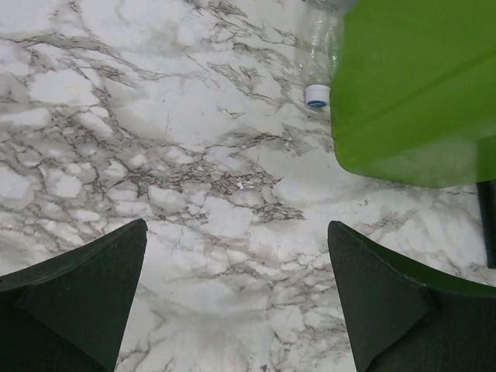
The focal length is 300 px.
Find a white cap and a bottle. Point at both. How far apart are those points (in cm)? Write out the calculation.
White cap: pixel (318, 93), depth ≈ 38.8 cm
Bottle: pixel (321, 34), depth ≈ 45.1 cm
Difference in the image plane ≈ 11.1 cm
Depth difference = 45.1 - 38.8 = 6.3 cm
Distance = √(difference in the image plane² + depth difference²) = √(11.1² + 6.3²) = 12.8 cm
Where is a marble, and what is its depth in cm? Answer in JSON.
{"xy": [157, 111], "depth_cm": 32.8}
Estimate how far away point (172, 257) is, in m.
0.302
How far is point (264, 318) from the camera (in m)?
0.326
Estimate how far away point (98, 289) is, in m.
0.101
